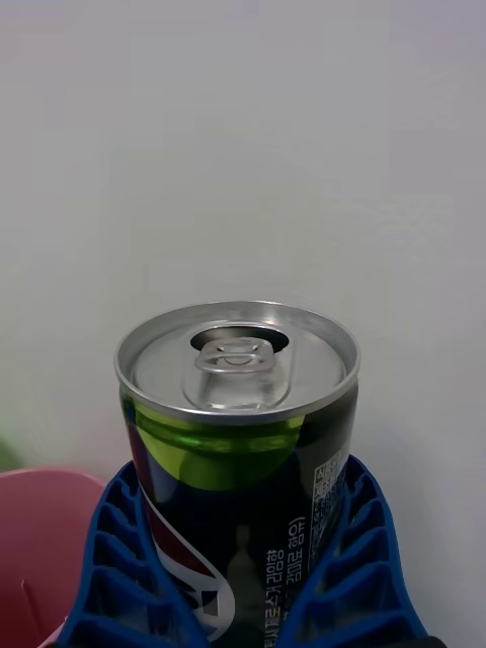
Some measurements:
Input: Please tell me the depth of the surface at (93, 344) as seen from the camera. [inches] Reply in plain English.
Output: Around 11 inches.
Input: Please tell me the depth of the surface at (153, 286) as seen from the camera. [inches] Reply in plain English.
Output: Around 9 inches.
Input: Please tell me the depth of the surface at (410, 392) as seen from the camera. [inches] Reply in plain English.
Output: Around 7 inches.
Input: Please tell me the depth of the surface at (119, 233) as seen from the camera. [inches] Reply in plain English.
Output: Around 9 inches.
Input: Please tell me the depth of the surface at (133, 178) as seen from the camera. [inches] Reply in plain English.
Output: Around 9 inches.
Input: Please tell me the depth of the surface at (37, 91) as seen from the camera. [inches] Reply in plain English.
Output: Around 9 inches.
Input: Quick one: depth of the surface at (35, 562)? [inches] Reply in plain English.
Output: Depth: 12 inches.
